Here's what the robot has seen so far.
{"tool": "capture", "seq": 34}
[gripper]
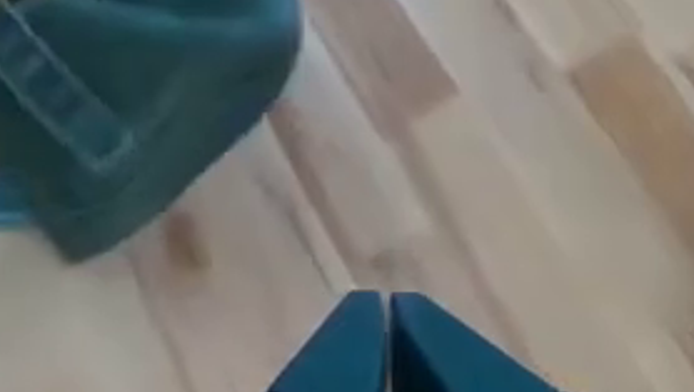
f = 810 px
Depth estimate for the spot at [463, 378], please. 7.9 cm
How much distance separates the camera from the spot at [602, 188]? 36.7 cm
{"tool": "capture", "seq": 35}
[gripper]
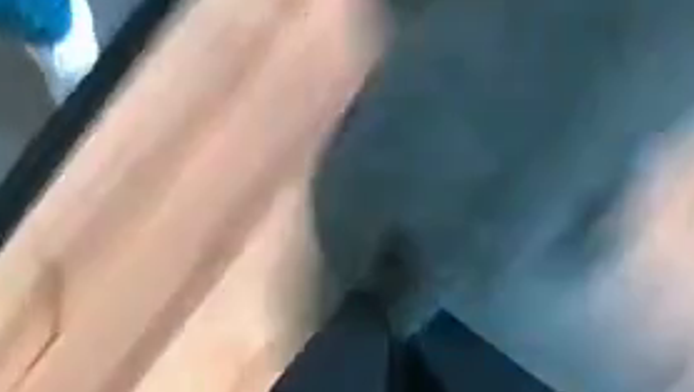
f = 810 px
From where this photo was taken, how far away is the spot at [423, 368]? 8.4 cm
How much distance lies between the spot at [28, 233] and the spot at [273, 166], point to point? 12.6 cm
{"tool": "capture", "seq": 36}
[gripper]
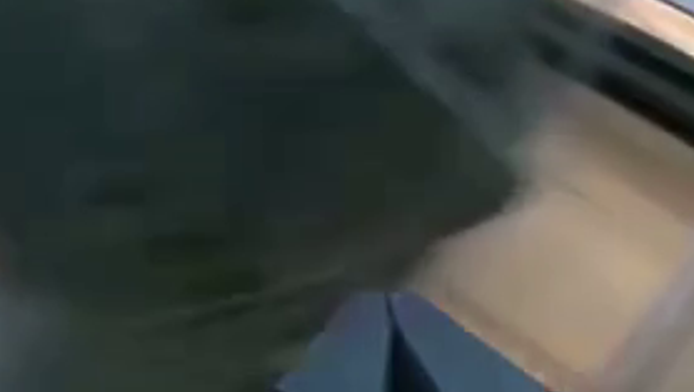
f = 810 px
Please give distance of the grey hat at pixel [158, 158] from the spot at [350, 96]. 5.0 cm
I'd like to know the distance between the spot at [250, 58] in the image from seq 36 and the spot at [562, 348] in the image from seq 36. 15.1 cm
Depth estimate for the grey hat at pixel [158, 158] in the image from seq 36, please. 19.6 cm
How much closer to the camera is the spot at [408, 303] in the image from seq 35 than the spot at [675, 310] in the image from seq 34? 24.5 cm
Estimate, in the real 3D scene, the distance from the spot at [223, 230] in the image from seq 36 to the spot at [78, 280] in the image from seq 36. 4.1 cm
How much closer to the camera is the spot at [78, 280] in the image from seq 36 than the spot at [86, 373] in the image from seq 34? 18.6 cm
